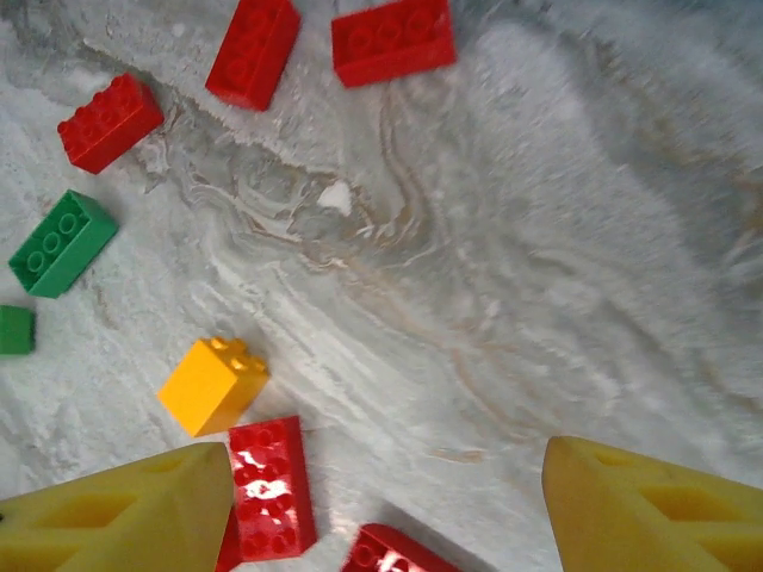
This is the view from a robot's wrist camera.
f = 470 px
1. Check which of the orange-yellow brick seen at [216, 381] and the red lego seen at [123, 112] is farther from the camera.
the red lego
